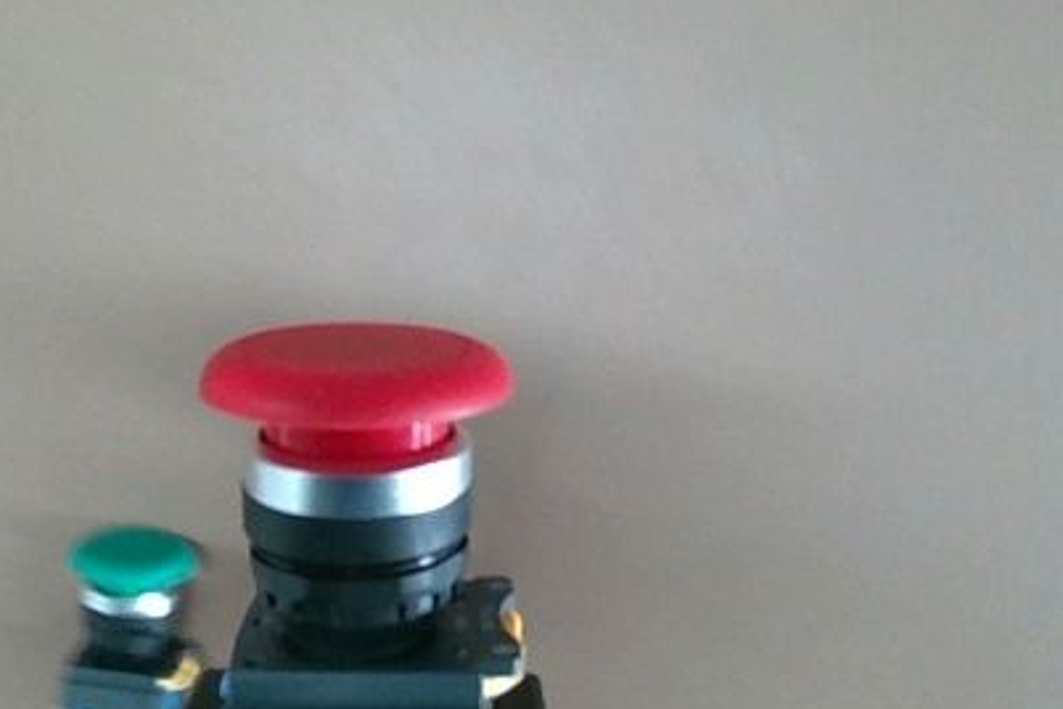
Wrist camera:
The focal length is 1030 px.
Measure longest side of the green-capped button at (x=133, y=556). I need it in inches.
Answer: 1.5
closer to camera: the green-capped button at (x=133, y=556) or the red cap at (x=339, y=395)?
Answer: red cap
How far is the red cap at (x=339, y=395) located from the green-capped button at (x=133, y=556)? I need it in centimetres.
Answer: 23.1
